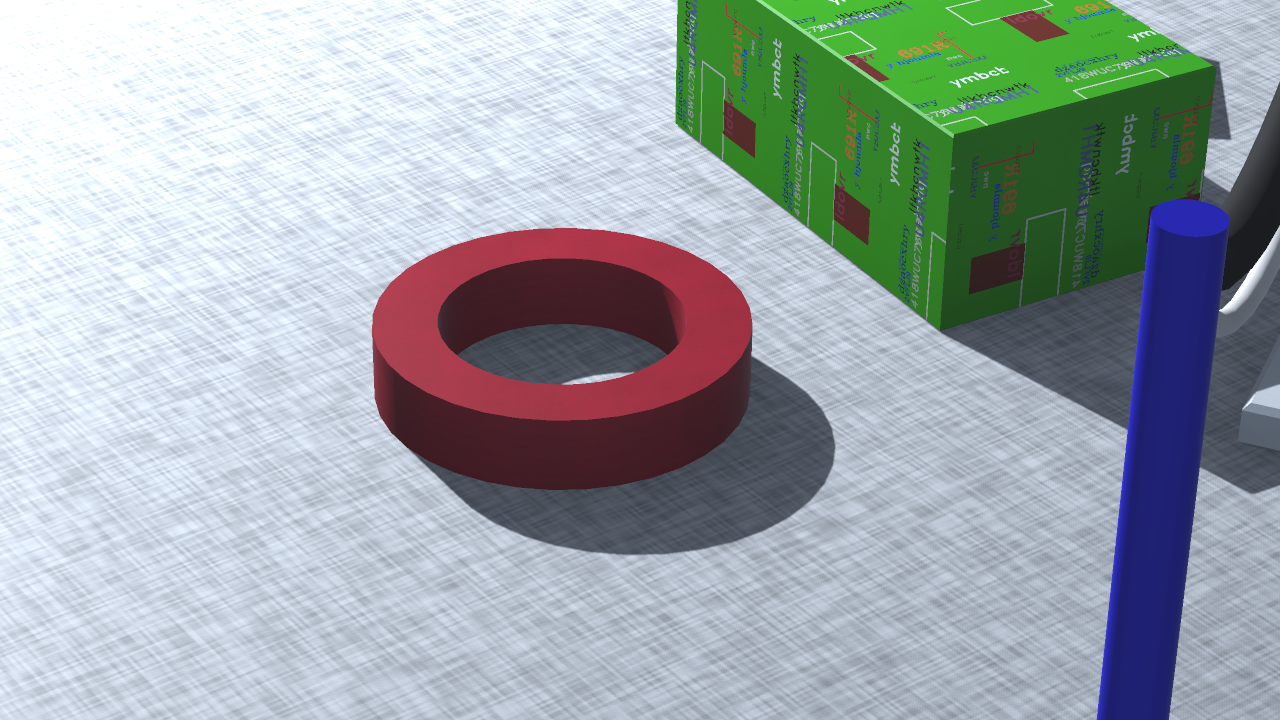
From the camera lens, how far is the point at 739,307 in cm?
96.0

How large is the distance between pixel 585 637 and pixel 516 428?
0.079 metres

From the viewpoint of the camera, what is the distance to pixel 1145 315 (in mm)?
647

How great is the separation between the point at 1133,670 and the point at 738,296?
30.2cm

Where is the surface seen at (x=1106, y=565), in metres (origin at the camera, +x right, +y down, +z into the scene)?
(0.132, 0.058, 0.886)

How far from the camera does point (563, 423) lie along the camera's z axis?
904 mm

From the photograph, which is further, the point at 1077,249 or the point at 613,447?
the point at 1077,249

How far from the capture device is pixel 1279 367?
3.119 feet

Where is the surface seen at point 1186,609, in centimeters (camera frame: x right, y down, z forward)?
(15.1, 6.9, 86.8)

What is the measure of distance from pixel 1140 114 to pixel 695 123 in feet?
0.580

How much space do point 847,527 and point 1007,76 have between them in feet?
0.581

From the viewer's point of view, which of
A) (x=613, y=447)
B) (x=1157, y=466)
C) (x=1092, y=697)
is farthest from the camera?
(x=613, y=447)

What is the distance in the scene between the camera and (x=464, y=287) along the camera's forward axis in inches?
38.30

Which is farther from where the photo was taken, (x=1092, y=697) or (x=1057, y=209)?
(x=1057, y=209)

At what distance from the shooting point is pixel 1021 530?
35.46 inches

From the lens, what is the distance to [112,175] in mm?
1082

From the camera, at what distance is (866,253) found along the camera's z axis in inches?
40.30
